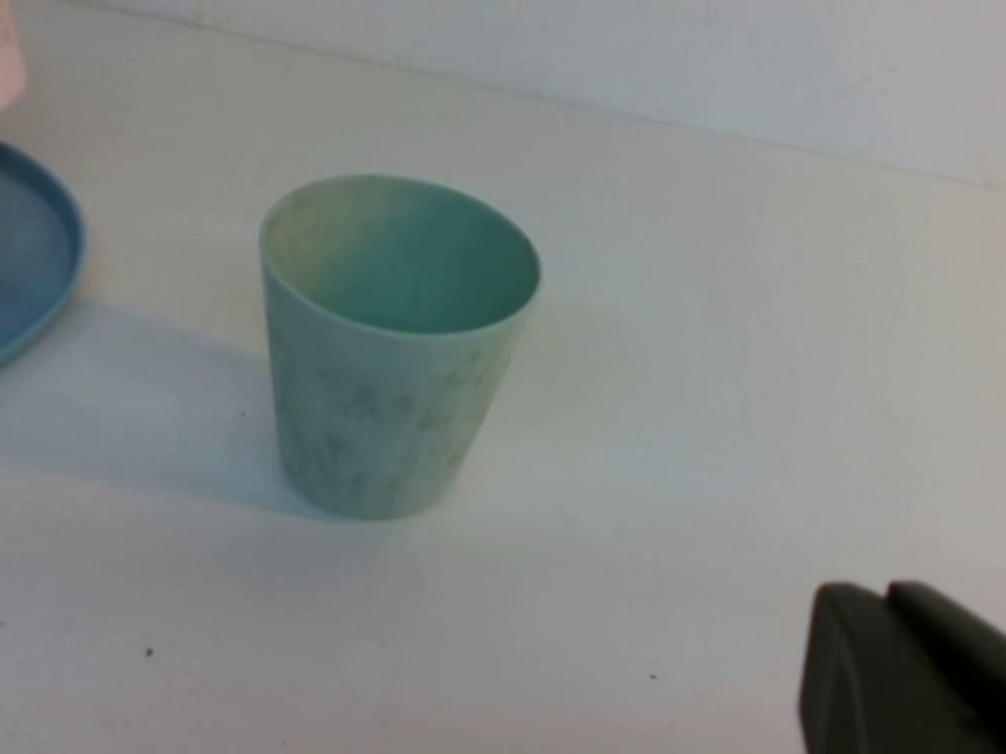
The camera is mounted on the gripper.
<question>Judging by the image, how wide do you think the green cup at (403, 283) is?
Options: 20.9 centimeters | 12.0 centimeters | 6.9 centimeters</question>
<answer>6.9 centimeters</answer>
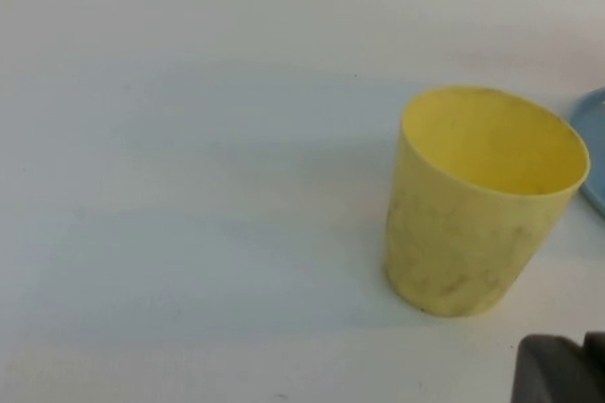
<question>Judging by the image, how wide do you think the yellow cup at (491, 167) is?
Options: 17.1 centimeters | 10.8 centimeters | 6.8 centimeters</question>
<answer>6.8 centimeters</answer>
